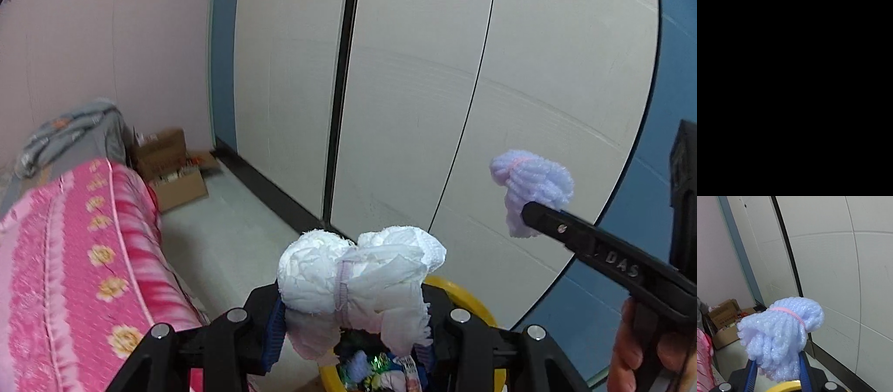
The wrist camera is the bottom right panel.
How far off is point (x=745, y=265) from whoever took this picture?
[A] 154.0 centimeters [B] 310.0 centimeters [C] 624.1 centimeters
[A] 154.0 centimeters
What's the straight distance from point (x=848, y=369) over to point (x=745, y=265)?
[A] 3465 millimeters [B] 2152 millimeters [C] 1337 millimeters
[C] 1337 millimeters
